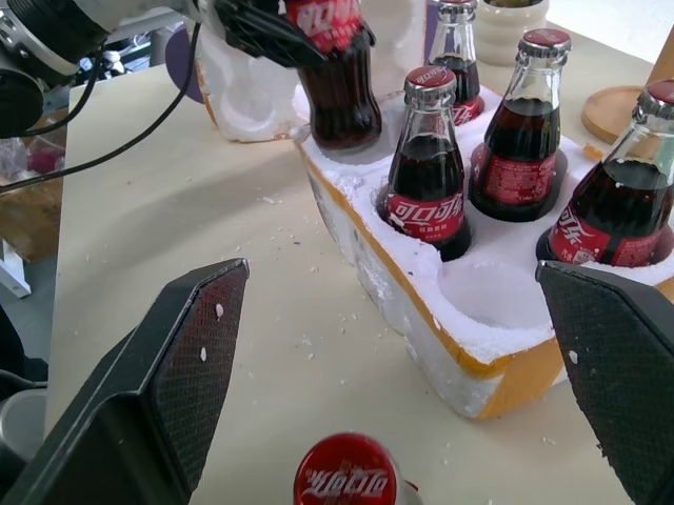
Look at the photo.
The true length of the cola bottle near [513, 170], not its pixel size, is 118 mm.
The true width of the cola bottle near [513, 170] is 42 mm.
